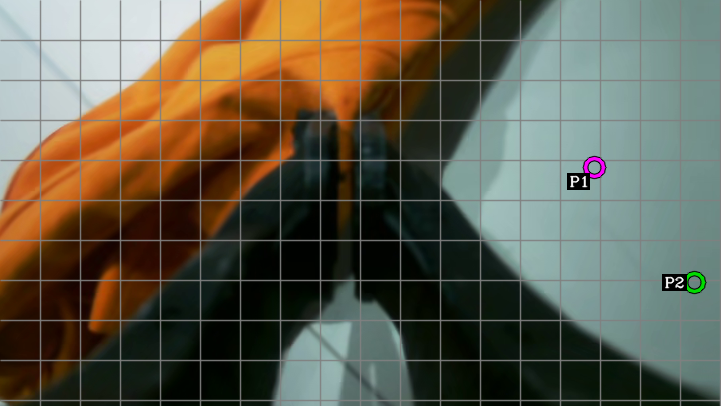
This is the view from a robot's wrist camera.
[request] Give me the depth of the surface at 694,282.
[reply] The camera is 175 millimetres from the surface at 694,282.
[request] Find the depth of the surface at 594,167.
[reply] It's 179 millimetres away.
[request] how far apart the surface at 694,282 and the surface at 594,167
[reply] Just about 58 millimetres.
